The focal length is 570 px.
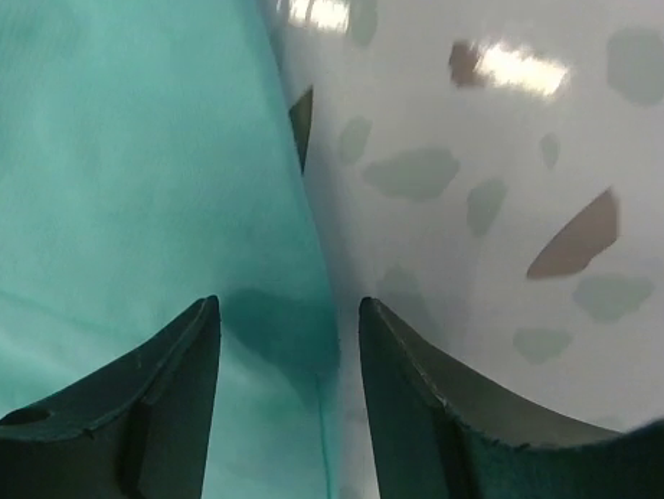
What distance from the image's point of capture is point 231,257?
15.3 cm

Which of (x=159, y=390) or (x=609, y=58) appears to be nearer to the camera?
(x=159, y=390)

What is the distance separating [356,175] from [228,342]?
62 millimetres

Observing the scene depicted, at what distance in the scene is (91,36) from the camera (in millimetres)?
136

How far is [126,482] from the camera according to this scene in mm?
67

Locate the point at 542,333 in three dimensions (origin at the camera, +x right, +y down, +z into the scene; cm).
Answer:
(5.5, 2.2, 15.2)

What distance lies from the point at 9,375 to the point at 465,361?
0.145 m

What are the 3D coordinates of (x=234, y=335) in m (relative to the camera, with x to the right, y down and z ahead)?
(-0.028, 0.025, 0.162)

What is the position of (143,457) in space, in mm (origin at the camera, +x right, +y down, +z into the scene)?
(-25, 28, 74)

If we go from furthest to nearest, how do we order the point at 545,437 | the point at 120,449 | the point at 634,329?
the point at 634,329 → the point at 120,449 → the point at 545,437

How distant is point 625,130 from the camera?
0.132m

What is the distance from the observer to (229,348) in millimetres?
164

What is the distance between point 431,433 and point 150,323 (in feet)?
0.370

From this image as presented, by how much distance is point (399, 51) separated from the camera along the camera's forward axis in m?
0.131

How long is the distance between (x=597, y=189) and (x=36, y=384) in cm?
17.4

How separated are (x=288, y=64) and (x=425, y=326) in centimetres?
7.7

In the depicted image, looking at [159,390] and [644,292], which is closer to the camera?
[159,390]

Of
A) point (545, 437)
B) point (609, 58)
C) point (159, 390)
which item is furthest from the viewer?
point (609, 58)

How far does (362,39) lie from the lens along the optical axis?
0.131 m

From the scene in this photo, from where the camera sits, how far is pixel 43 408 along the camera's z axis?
0.243 feet

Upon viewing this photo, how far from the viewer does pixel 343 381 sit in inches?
6.48

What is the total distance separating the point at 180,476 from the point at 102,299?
0.270 ft
